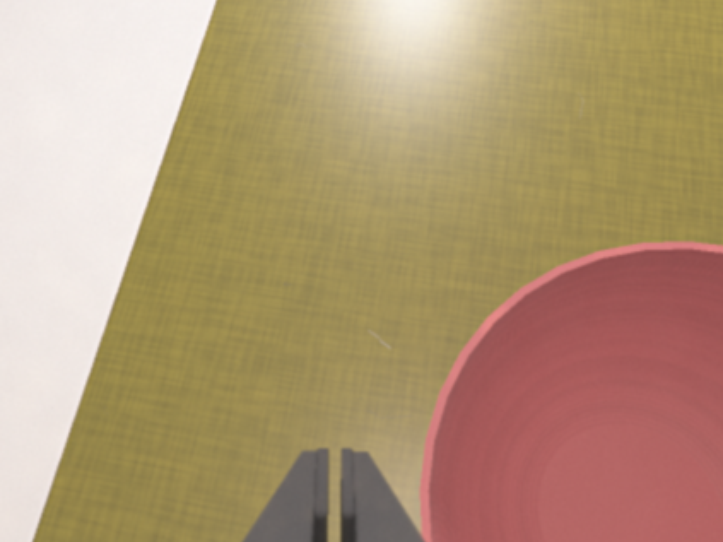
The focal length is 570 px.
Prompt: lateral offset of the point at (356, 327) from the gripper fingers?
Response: 1.0 cm to the right

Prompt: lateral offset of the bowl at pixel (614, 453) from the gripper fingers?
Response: 12.8 cm to the right

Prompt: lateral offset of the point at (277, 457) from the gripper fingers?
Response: 2.8 cm to the left

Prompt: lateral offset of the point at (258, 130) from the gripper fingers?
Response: 4.6 cm to the left

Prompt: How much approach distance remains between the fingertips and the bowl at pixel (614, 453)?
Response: 12.5 cm

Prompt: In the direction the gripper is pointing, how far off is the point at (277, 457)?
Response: 13.3 cm

